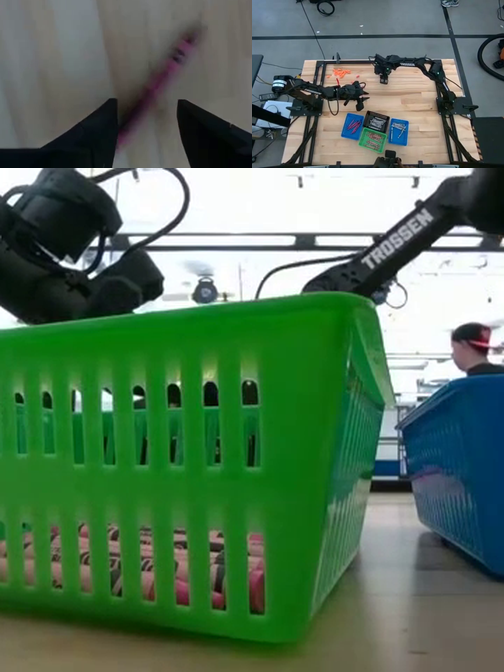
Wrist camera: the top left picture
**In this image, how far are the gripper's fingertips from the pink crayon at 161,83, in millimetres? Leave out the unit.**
14

